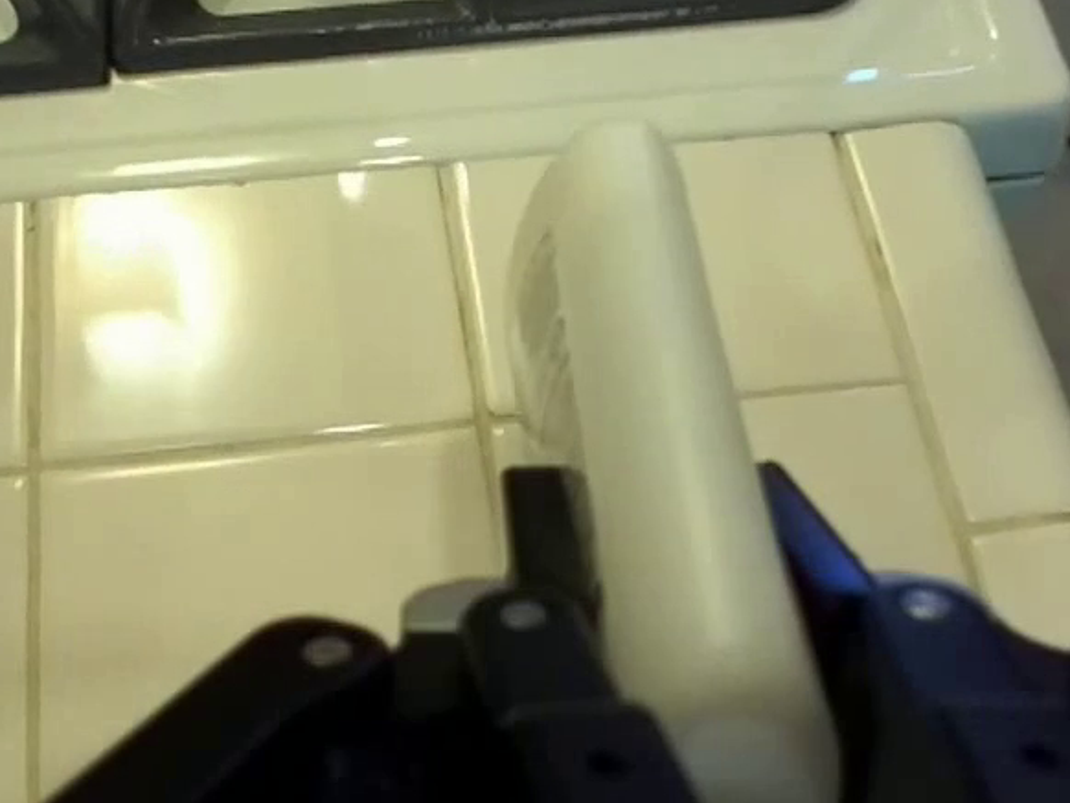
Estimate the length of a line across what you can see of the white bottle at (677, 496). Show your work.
Physical size: about 2.0 cm
Opposite edges: (586, 521), (758, 474)
Size in pixels = sqrt((758 - 586)^2 + (521 - 474)^2) = 178 px
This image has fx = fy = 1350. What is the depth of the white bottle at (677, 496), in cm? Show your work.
Depth = focal length * physical size / size in pixels = 1350 * 2.0 / 178 = 15.2 cm
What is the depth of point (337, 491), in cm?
33.3
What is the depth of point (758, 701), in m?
0.130
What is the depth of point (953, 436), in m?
0.339
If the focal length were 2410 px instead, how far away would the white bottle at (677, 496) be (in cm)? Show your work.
Depth = focal length * physical size / size in pixels = 2410 * 2.0 / 178 = 27.1 cm
